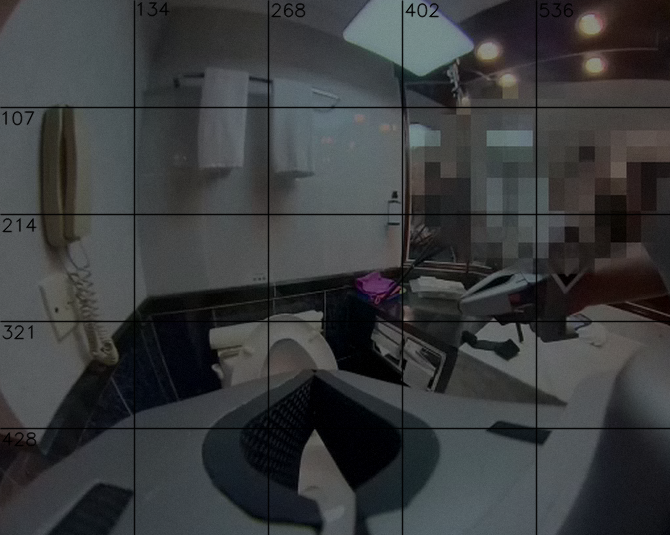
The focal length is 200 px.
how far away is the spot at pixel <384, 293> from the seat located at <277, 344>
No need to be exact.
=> 0.49 m or so.
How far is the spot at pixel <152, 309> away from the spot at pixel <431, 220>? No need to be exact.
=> About 1.43 m.
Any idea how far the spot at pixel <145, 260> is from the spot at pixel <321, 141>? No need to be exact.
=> Estimated: 0.78 m.
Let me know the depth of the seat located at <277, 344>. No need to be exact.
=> It's roughly 0.56 m from the lens.
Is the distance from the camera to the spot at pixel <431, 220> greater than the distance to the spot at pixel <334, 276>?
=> yes
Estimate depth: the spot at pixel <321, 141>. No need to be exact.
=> I'd say 0.73 m.
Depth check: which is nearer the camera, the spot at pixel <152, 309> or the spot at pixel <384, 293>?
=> The spot at pixel <152, 309> sits closer.
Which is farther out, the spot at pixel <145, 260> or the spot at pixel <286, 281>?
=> I think the spot at pixel <286, 281>.
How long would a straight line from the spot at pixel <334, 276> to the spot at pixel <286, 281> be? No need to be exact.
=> 0.22 m
